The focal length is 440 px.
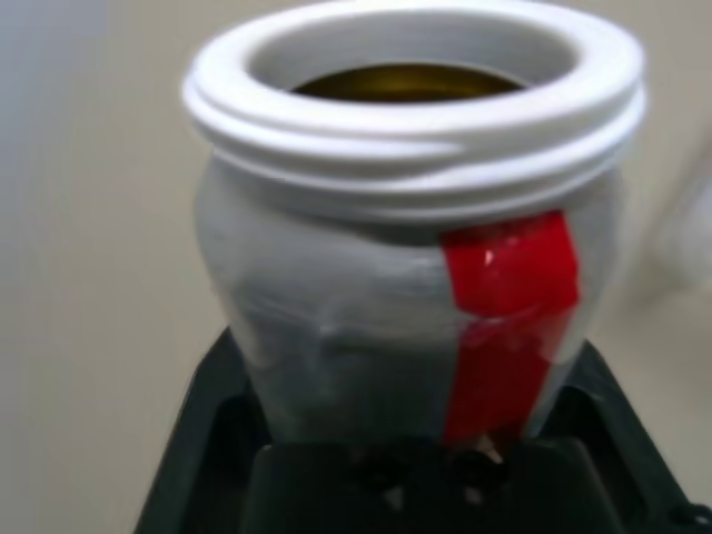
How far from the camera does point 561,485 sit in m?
0.06

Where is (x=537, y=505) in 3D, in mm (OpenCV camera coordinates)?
(23, 30, 56)

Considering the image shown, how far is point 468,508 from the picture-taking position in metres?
0.06

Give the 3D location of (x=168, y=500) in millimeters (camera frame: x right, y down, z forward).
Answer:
(-29, 35, 66)

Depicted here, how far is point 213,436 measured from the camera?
76mm

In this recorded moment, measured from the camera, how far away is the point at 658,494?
65mm

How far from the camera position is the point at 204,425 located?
0.08 metres

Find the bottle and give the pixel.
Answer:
(413, 211)

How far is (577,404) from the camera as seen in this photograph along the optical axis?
80 millimetres

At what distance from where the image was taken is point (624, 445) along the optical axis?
0.235ft

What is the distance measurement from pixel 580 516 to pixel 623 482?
0.02m

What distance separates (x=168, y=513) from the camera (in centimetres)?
6.5
